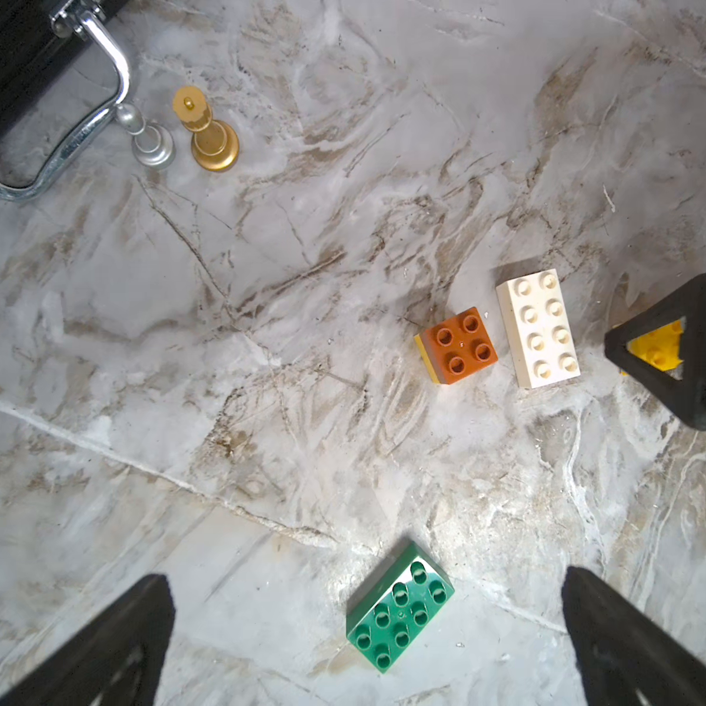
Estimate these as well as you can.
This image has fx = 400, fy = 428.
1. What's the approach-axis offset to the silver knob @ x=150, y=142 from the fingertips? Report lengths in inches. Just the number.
8.2
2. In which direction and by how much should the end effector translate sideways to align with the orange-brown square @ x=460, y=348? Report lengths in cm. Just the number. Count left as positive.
-5.3
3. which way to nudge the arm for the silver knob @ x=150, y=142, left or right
left
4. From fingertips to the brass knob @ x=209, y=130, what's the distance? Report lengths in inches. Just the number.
9.6
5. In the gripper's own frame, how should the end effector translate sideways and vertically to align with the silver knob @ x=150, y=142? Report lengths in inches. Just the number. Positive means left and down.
5.1, -3.7
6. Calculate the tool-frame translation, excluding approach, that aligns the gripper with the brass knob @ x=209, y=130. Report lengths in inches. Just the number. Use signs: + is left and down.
3.6, -3.9
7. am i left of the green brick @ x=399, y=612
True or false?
true
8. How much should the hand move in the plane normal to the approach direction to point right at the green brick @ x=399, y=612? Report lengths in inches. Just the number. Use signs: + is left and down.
-0.8, 5.6
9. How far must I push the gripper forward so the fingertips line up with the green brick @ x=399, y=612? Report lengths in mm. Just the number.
88
